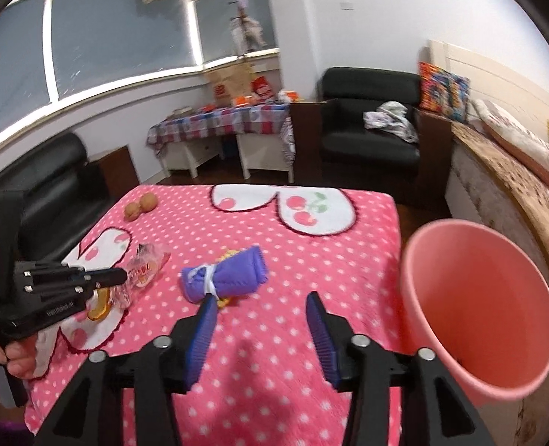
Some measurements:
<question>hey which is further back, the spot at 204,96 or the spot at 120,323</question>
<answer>the spot at 204,96</answer>
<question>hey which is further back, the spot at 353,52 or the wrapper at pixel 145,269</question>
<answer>the spot at 353,52</answer>
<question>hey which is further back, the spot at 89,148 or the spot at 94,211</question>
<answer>the spot at 89,148</answer>
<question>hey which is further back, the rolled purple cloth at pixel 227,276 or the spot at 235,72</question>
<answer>the spot at 235,72</answer>
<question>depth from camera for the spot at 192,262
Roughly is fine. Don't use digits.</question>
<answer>twenty-seven centimetres</answer>
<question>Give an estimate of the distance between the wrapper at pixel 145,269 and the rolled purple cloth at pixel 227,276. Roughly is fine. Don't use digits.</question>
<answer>ten centimetres</answer>
